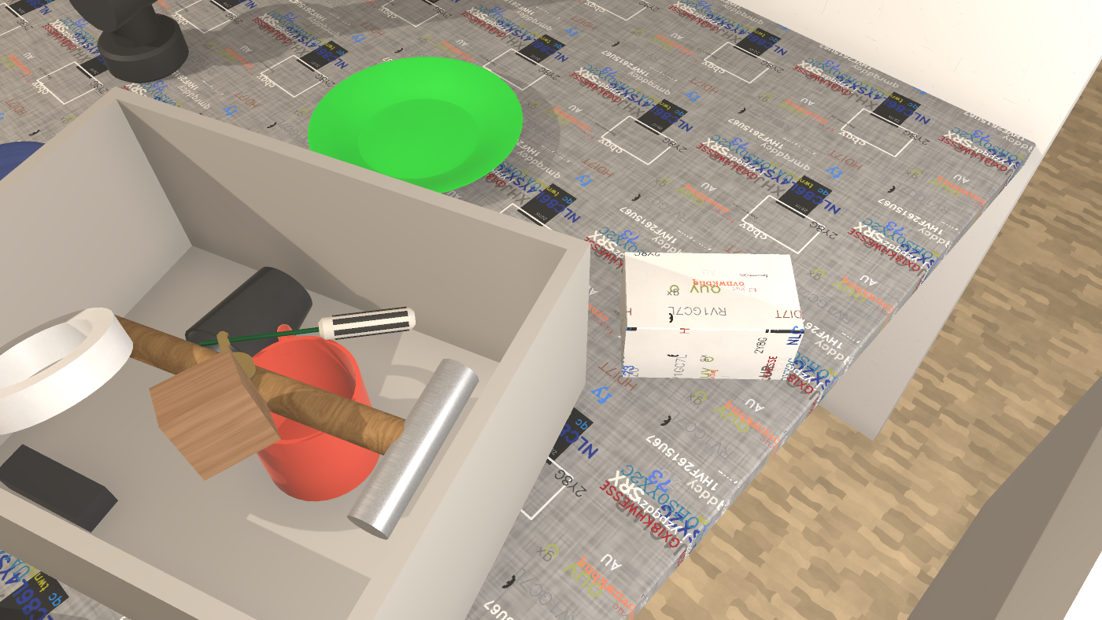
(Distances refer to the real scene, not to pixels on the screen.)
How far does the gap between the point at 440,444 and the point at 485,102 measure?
483mm

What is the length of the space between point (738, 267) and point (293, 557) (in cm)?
39.7

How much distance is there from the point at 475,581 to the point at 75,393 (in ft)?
0.914

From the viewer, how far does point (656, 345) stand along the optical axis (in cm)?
65.1

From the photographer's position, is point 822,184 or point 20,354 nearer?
point 20,354

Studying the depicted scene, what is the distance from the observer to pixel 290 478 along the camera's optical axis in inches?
23.44

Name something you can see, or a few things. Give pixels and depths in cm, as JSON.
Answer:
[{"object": "screwdriver", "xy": [347, 326], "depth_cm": 59.7}]

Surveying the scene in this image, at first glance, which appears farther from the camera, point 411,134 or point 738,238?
point 411,134

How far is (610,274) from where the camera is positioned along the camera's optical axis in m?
0.755

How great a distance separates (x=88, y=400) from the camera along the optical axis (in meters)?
0.678

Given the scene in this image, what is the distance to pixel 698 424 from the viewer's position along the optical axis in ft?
2.170

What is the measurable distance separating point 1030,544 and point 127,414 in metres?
0.714

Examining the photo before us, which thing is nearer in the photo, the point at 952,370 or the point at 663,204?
the point at 663,204

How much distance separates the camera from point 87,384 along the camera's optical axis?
530mm

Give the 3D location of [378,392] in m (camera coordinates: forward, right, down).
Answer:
(0.679, -0.139, 0.066)

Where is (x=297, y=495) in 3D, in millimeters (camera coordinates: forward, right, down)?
(617, -184, 135)

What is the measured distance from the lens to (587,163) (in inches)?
33.25

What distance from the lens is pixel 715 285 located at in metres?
0.659
